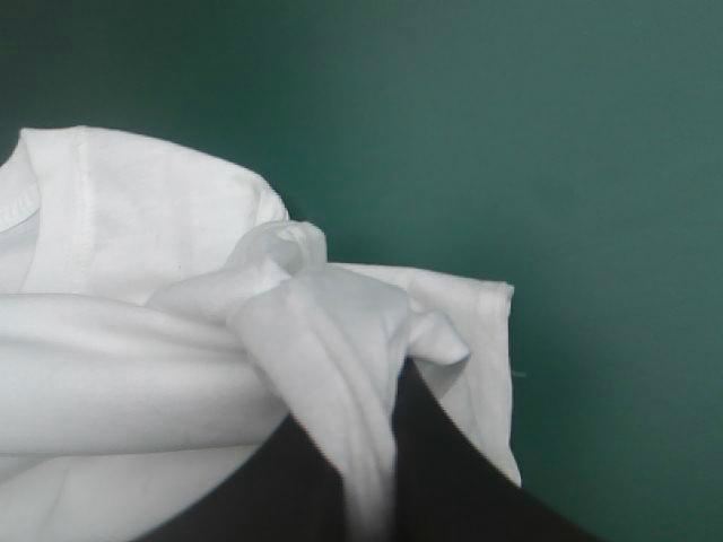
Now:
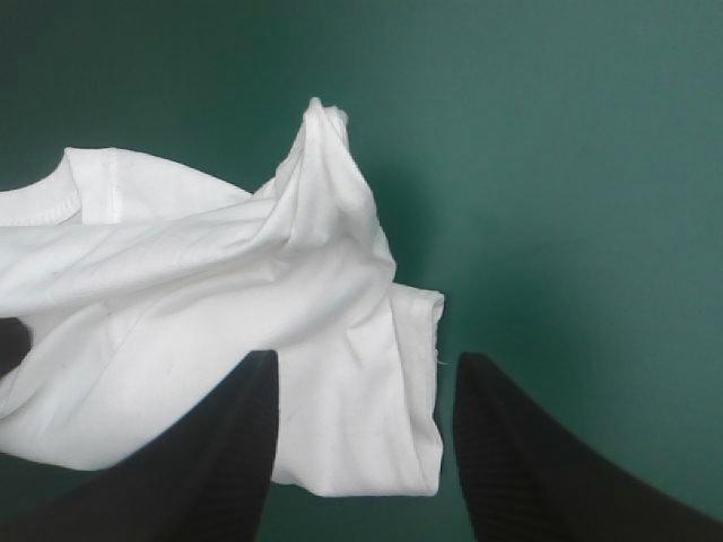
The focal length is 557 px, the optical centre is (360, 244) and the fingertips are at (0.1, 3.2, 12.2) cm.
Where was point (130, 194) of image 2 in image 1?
[105, 182]
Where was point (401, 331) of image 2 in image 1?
[466, 332]
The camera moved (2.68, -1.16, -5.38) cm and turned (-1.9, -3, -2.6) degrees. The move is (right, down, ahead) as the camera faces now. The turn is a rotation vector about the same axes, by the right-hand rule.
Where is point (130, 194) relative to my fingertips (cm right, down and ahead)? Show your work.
Match in image 1: (105, 182)
Lens distortion: small
Without the rotation = (105, 182) rotated by (1.9, 3, 2.6) degrees = (142, 154)
Parallax in y = 154 - 194 = -40 px
Pixels from centre = 154 - 244 = -90 px
Depth = (focal length * move down - pixels from centre * move ahead) / parallax = (557 * (-1.16) - (-90) * (-5.38)) / (-40) = (-646.12 - 484.2) / (-40) = -1130.32 / (-40) = 28.3 cm
Right of the camera = (x - centre x) * depth / focal length = (130 - 360) * 28.3 / 557 = -11.7 cm
Down from the camera = (y - centre y) * depth / focal length = (194 - 244) * 28.3 / 557 = -2.5 cm
Offset = (right, down, depth) - fingertips = (-11.7, -2.5, 28.3) - (0.1, 3.2, 12.2) = (-11.8, -5.7, 16.1) cm
Between the fingers? no
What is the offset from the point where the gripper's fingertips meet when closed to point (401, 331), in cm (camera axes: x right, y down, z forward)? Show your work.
Match in image 1: (466, 332)
Lens distortion: small
Without the rotation = (466, 332) rotated by (1.9, 3, 2.6) degrees = (492, 319)
Parallax in x = 492 - 401 = 91 px
Pixels from centre = 492 - 360 = 132 px
Depth = (focal length * move right - pixels from centre * move ahead) / parallax = (557 * 2.68 - 132 * (-5.38)) / 91 = (1492.76 - (-710.16)) / 91 = 2202.92 / 91 = 24.2 cm
Right of the camera = (x - centre x) * depth / focal length = (401 - 360) * 24.2 / 557 = 1.8 cm
Down from the camera = (y - centre y) * depth / focal length = (331 - 244) * 24.2 / 557 = 3.8 cm
Offset = (right, down, depth) - fingertips = (1.8, 3.8, 24.2) - (0.1, 3.2, 12.2) = (1.7, 0.6, 12.0) cm
Between the fingers? no
